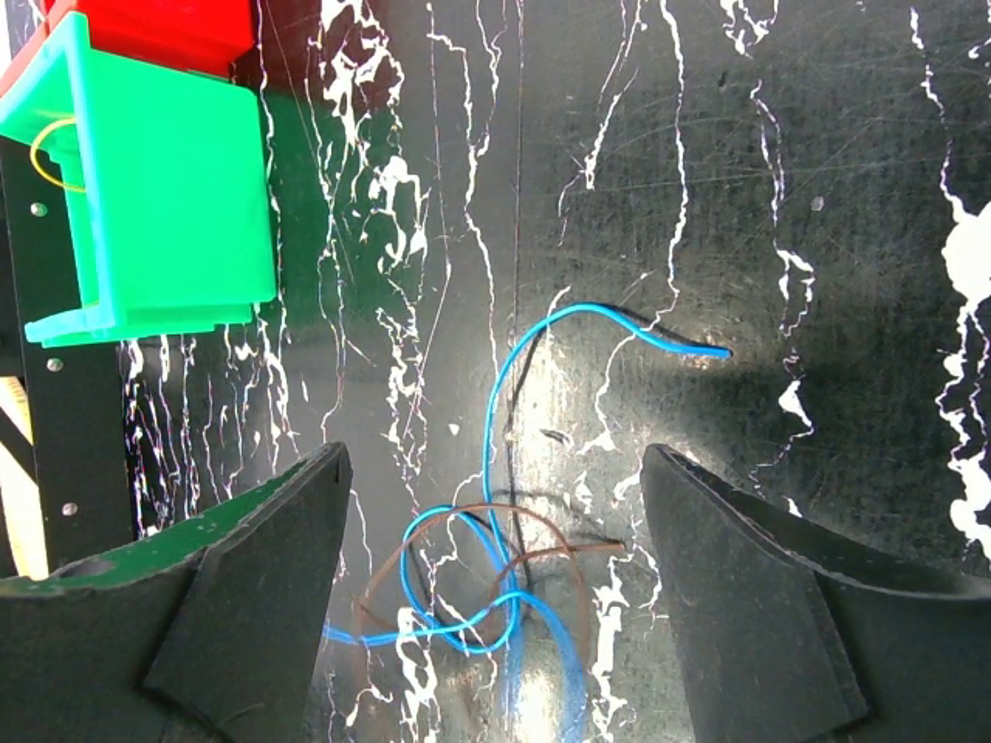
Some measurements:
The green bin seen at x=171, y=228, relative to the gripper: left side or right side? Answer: Left
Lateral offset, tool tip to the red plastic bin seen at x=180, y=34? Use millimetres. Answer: 139 millimetres left
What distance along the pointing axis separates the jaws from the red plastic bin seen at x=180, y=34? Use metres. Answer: 0.206 metres
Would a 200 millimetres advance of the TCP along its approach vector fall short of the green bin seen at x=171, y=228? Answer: No
